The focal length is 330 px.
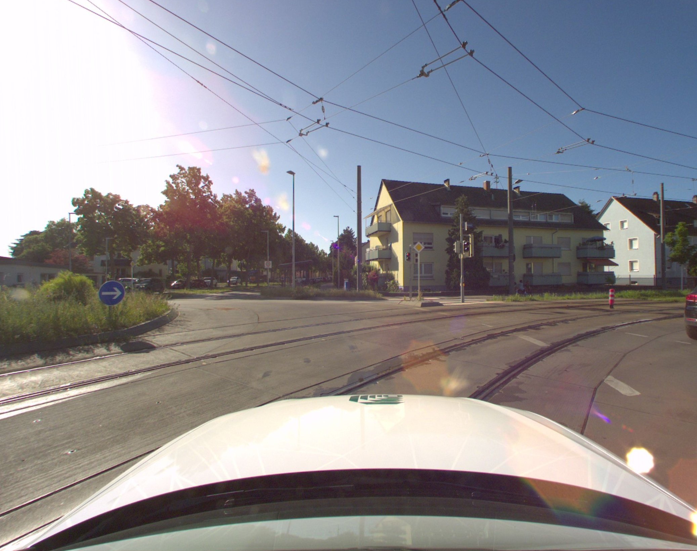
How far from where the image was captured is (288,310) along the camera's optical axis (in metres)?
12.8

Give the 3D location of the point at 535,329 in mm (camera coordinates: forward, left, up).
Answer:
(8388, -5017, -1424)

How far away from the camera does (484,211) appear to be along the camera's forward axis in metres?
32.1

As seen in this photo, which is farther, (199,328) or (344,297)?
(344,297)

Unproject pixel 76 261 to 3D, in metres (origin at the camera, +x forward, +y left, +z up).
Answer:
(52.80, 41.09, 2.15)

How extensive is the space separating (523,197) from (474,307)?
97.4 feet

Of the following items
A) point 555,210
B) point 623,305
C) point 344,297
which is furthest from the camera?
point 555,210

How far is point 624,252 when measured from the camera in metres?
40.1

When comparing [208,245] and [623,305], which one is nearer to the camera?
[623,305]

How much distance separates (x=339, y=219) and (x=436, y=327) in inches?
1230

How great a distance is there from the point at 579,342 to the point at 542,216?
106 feet

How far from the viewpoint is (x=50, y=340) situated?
6.87 meters

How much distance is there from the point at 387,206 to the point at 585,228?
22.0 m

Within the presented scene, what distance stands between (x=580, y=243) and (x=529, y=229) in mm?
6851

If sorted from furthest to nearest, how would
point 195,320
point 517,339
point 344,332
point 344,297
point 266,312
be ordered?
point 344,297 > point 266,312 > point 195,320 > point 344,332 > point 517,339

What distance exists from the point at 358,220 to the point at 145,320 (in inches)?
714

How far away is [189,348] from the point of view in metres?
6.65

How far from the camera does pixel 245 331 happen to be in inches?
340

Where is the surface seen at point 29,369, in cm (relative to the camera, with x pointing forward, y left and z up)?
(549, 495, -145)

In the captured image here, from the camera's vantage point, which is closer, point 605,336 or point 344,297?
point 605,336

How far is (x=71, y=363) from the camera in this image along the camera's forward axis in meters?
5.72

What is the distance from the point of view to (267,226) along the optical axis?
46.8 metres

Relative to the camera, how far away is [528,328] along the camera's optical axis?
28.4 feet
